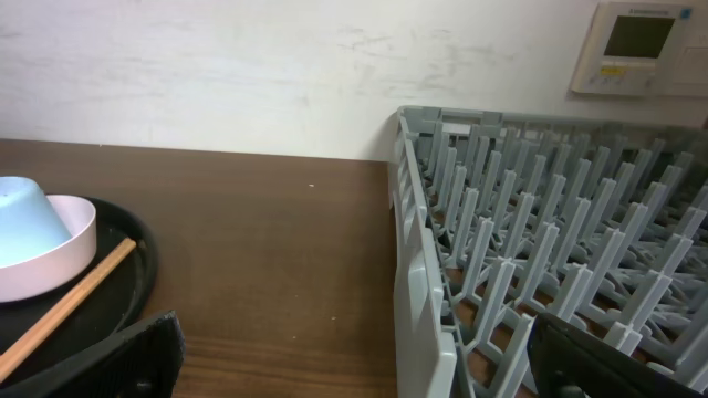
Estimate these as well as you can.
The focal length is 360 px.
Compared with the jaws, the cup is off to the left.
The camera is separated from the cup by 30 centimetres.
